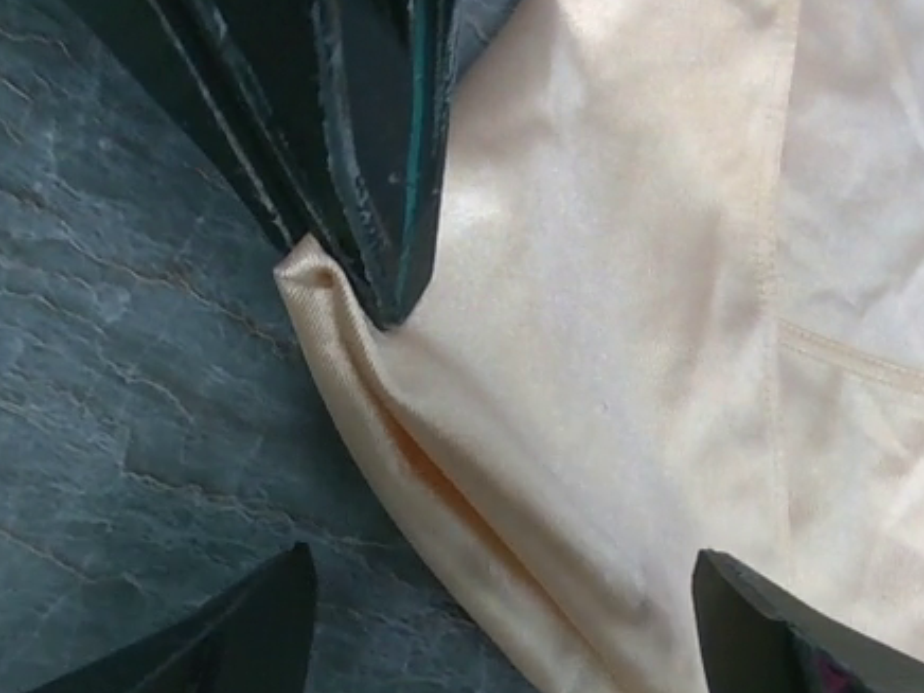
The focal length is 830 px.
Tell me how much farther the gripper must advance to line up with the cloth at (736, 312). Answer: Roughly 9.7 centimetres
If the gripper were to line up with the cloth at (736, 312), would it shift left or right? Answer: Right
